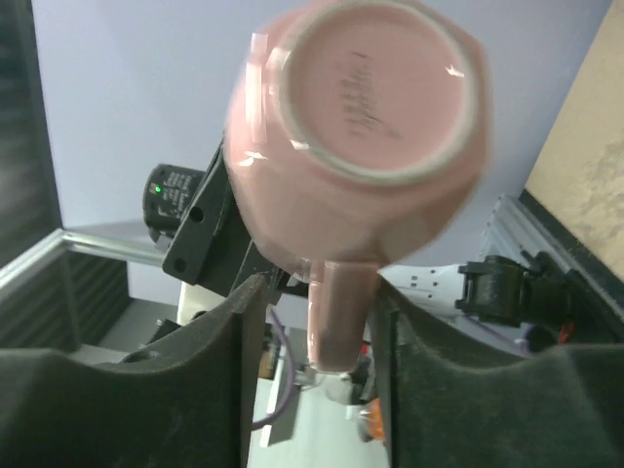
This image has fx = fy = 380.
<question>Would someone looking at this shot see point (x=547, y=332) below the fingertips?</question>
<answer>Yes.</answer>
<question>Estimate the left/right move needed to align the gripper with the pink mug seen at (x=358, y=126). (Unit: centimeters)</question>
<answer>Right 1.1 centimeters.</answer>
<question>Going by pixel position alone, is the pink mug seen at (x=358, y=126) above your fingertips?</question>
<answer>Yes.</answer>
